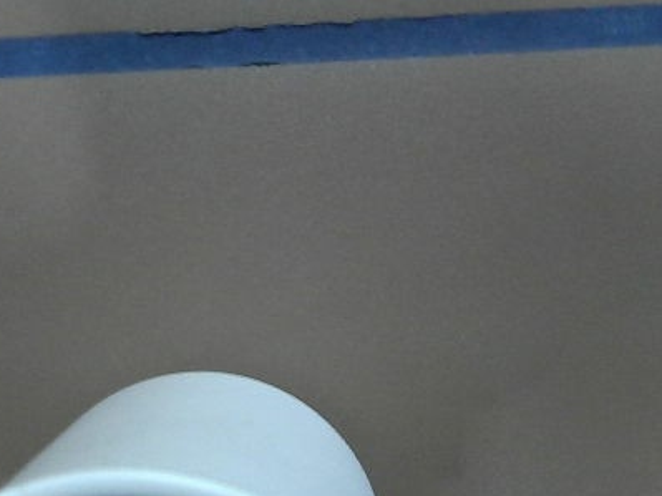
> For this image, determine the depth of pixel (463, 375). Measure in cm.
20 centimetres
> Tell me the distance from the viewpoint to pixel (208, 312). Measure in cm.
19 centimetres
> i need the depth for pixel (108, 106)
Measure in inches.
7 inches
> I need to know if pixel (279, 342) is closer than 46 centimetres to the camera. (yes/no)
yes
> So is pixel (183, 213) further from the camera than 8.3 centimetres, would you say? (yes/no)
yes
